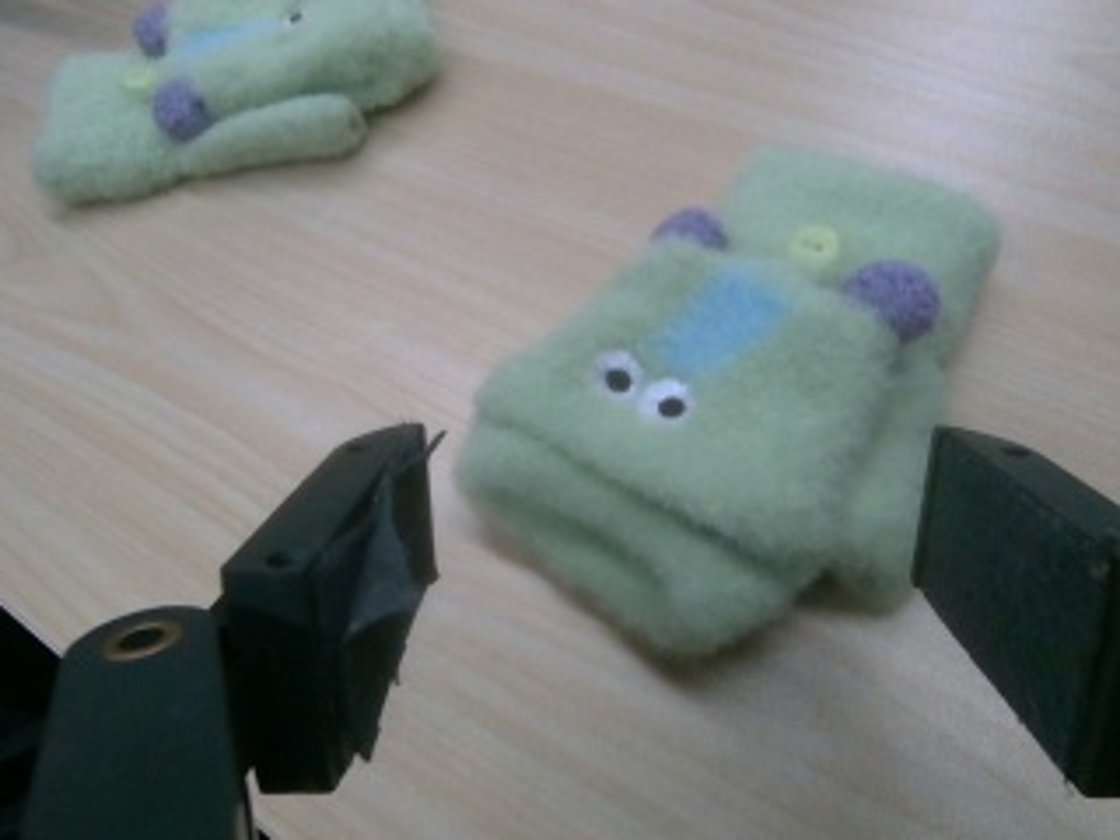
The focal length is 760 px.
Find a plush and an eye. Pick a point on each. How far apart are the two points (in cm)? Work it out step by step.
Plush: pixel (253, 78), depth ≈ 20.6 cm
Eye: pixel (617, 372), depth ≈ 13.8 cm
Offset across the image ≈ 12.9 cm
Depth offset = 20.6 - 13.8 = 6.8 cm
Distance = √(offset across the image² + depth offset²) = √(12.9² + 6.8²) = 14.6 cm
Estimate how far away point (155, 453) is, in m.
0.169
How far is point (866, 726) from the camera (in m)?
0.123
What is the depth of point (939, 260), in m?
0.152
